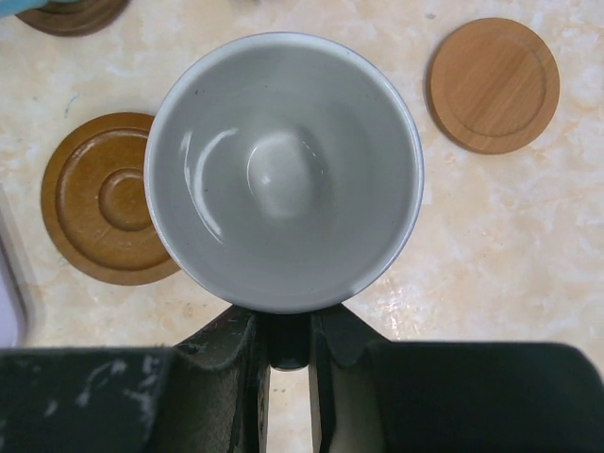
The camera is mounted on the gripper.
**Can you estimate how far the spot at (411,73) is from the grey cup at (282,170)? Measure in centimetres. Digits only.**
17.3

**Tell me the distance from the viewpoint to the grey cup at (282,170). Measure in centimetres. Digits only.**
12.2

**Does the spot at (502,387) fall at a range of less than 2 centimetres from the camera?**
nope

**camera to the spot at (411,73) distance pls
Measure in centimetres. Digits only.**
24.8

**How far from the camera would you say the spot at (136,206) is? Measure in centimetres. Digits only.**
23.8

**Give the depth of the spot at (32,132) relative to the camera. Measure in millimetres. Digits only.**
239

